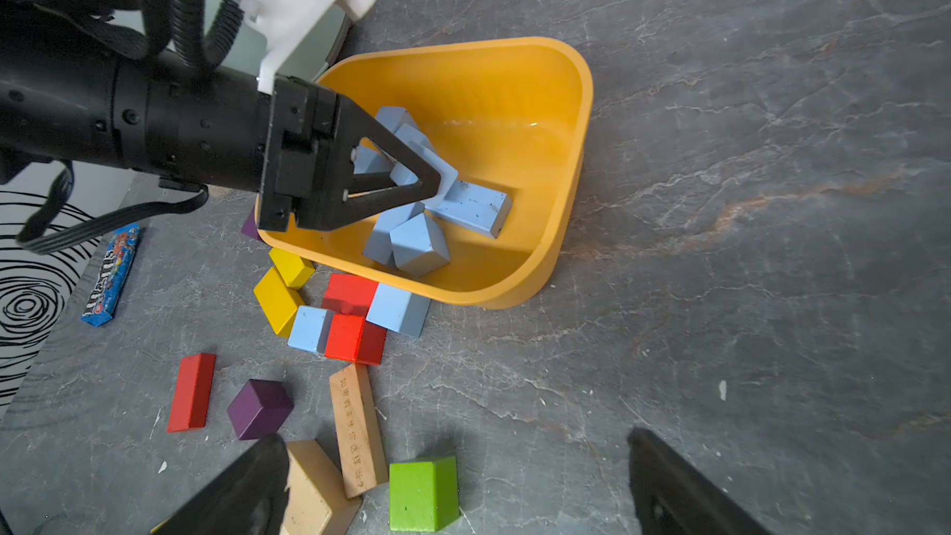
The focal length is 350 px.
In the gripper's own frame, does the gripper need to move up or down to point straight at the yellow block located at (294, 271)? down
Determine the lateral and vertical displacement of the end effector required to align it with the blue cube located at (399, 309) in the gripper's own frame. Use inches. 1.6 inches left / 2.1 inches down
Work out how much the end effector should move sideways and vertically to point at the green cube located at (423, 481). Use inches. 0.7 inches left / 4.1 inches down
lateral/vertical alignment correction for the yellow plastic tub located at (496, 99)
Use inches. 1.1 inches right / 2.4 inches up
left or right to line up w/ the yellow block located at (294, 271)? left
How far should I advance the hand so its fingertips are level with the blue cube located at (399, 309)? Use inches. ~5.2 inches
